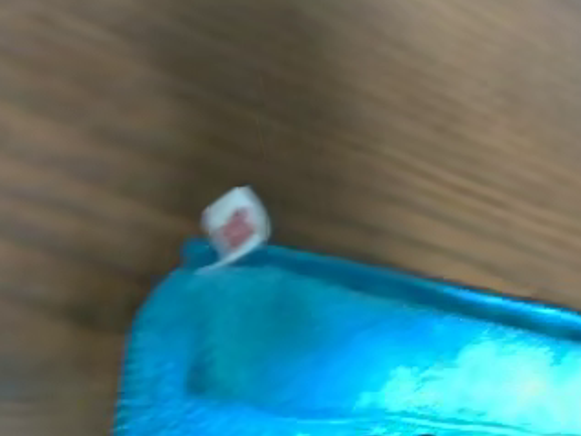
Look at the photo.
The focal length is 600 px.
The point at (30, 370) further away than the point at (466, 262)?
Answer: no
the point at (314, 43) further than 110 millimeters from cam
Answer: yes
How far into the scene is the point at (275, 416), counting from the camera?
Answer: 169 millimeters
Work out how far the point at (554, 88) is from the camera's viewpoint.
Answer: 248 millimeters
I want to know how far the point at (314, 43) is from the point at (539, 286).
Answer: 127 millimeters
